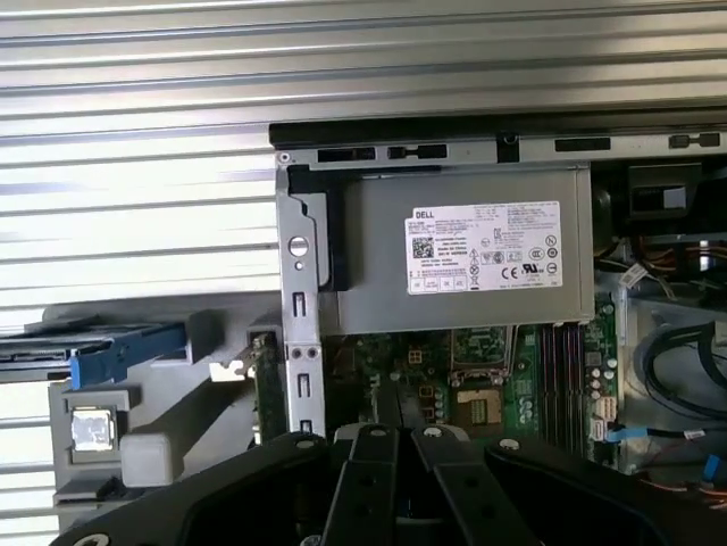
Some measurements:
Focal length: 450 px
Operator: How far is pixel (69, 61) from me, looking through this camera?
1) 36.9 centimetres 2) 78.8 centimetres 3) 53.9 centimetres
Robot: 1
Operator: Estimate the camera's range to pixel (190, 192).
1) 22.1 centimetres 2) 37.5 centimetres 3) 13.0 centimetres
Robot: 2
Operator: Give an estimate of the distance between pixel (409, 187) and pixel (80, 470).
1) 6.1 centimetres 2) 36.4 centimetres 3) 11.0 centimetres 4) 20.0 centimetres
Robot: 2
Operator: Say whether pixel (51, 430) is located less than 20 centimetres from the camera that shot this.
1) Yes 2) No
Robot: 2
